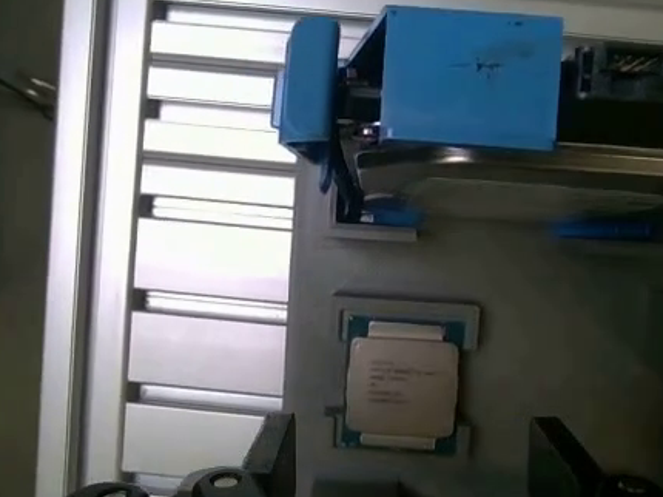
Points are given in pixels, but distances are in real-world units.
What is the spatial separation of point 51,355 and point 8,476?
42.64 inches

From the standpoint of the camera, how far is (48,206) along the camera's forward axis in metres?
1.118

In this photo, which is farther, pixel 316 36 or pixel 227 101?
pixel 227 101

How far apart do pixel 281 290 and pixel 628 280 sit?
0.461 ft

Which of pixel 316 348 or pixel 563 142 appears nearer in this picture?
pixel 563 142

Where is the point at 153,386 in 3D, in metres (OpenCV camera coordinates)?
(-0.076, 0.059, 0.263)

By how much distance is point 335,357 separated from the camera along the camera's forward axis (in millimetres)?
245

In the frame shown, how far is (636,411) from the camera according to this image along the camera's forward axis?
23.8 centimetres

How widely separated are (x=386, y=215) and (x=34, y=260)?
1.048 metres

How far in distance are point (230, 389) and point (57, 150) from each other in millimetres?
122

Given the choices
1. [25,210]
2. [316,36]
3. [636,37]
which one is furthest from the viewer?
[25,210]

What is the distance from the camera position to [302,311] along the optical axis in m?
0.247

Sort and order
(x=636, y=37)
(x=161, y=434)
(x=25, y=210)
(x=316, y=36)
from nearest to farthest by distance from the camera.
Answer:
(x=316, y=36), (x=636, y=37), (x=161, y=434), (x=25, y=210)

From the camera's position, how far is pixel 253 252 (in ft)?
0.833

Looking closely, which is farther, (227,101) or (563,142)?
(227,101)

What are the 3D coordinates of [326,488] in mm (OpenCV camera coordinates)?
(-2, 97, 243)

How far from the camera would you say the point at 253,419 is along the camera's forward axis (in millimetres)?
257

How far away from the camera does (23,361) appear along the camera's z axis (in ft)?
3.722

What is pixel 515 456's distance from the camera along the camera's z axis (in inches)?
9.58

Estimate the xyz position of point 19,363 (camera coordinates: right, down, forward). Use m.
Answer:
(-0.574, 0.212, 1.135)

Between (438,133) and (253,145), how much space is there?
0.174 m

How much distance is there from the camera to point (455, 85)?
0.288ft

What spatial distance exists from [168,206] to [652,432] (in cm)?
22.0
